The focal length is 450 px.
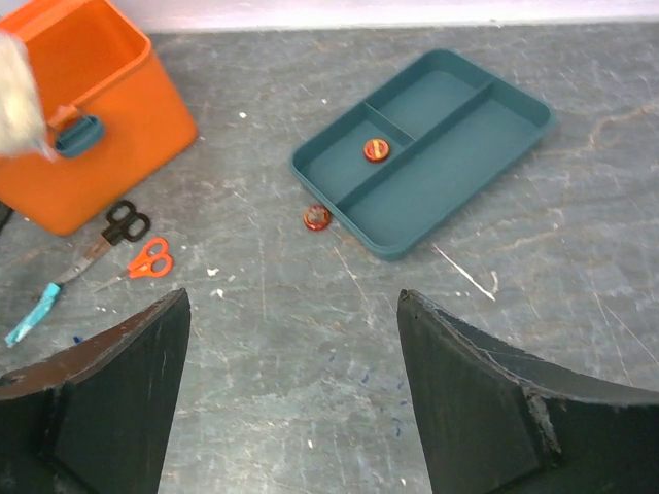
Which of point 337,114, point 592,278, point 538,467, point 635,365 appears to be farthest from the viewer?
point 337,114

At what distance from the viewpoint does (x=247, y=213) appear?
454mm

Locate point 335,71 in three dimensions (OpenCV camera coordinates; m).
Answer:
(0.006, -0.208, 0.527)

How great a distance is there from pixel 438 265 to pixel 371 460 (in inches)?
6.62

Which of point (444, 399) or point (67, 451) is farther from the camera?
point (444, 399)

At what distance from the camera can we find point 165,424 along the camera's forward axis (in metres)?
0.12

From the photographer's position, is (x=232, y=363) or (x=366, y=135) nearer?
(x=232, y=363)

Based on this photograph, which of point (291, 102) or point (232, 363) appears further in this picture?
point (291, 102)

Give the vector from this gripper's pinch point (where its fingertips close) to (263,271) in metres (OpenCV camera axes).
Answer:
(-0.051, 0.006, 0.270)

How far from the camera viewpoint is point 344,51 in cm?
54.2

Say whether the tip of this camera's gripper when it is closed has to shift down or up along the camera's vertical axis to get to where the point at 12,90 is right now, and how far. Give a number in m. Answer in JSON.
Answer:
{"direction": "up", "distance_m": 0.124}

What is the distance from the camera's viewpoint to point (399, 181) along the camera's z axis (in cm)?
43.7

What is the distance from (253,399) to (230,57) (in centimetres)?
43.6

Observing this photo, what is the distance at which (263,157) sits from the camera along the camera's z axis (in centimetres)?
48.5

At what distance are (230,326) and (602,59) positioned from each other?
45.6cm

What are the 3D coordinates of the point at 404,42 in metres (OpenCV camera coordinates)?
(0.087, -0.241, 0.530)

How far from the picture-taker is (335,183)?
0.45 m

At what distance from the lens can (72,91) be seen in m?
0.52

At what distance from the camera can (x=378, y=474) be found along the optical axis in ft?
1.07

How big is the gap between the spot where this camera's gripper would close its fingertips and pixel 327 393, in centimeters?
23.2

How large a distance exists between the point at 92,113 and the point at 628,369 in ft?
1.62

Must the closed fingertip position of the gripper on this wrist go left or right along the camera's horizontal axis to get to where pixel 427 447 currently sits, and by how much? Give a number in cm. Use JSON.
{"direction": "right", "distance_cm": 3.8}

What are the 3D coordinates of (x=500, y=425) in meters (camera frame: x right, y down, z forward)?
(0.028, 0.030, 0.076)

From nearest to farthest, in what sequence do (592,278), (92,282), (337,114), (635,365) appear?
(635,365), (592,278), (92,282), (337,114)

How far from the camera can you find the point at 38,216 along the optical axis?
17.30 inches

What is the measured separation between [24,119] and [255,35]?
372 millimetres

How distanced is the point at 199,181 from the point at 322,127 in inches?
5.88
